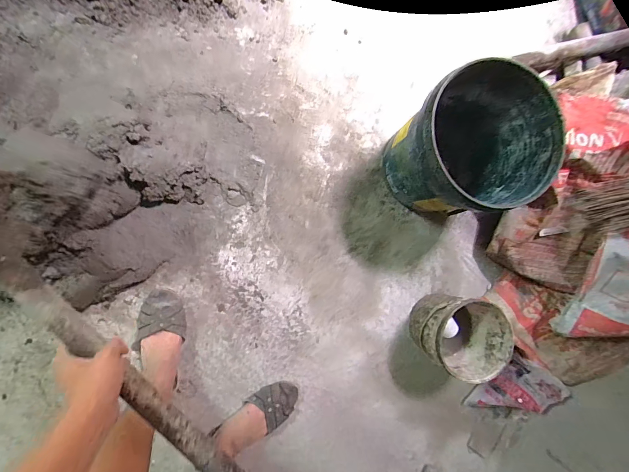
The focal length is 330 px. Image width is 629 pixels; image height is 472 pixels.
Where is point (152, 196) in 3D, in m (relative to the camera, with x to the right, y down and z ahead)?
(-0.402, -0.098, 0.819)

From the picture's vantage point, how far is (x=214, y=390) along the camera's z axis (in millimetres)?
875

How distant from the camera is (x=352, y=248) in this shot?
3.087 feet

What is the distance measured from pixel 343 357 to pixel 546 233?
65.8 centimetres

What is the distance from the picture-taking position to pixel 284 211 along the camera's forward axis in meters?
0.913

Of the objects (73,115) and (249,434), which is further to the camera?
(249,434)

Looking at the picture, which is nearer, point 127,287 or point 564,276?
point 127,287

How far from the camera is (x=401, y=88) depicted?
38.42 inches

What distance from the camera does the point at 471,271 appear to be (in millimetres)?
1013

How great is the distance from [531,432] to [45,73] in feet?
5.318

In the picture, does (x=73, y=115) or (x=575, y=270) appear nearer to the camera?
(x=73, y=115)

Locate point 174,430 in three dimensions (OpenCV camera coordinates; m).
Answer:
(-0.178, 0.247, 0.419)

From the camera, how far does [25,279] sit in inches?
16.37

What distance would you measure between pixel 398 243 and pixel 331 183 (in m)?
0.266

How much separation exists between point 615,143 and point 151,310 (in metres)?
1.189

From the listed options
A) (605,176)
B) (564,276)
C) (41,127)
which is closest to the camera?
(41,127)

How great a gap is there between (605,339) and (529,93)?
2.186 ft

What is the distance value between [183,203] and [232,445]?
2.011ft

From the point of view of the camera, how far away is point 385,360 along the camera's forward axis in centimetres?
95.3

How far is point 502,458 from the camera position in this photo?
3.131 ft

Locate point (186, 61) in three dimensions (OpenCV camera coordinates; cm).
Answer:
(-34.3, -46.7, 88.4)

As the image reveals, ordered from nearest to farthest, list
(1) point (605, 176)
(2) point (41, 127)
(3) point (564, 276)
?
(2) point (41, 127) < (1) point (605, 176) < (3) point (564, 276)

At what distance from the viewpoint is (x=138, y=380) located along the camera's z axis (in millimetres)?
426
